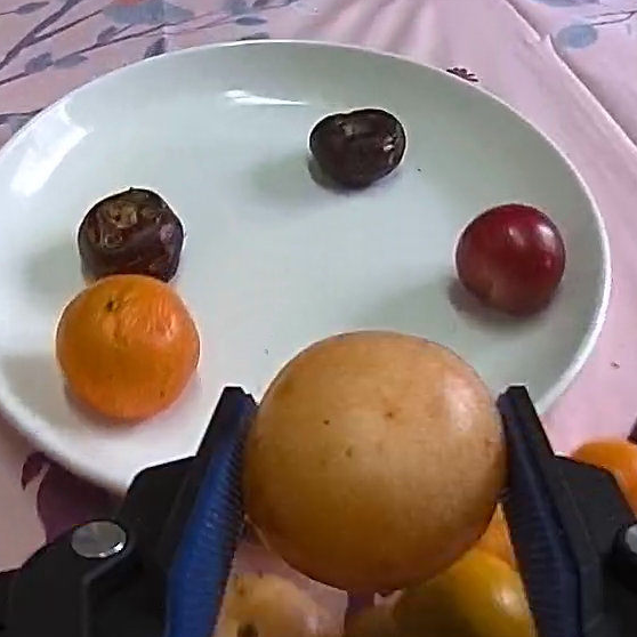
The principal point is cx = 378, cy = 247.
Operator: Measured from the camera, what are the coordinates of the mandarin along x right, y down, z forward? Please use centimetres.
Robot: [-7.4, 3.4, 20.3]
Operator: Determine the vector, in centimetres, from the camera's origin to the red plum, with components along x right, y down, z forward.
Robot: [5.0, 0.8, 25.1]
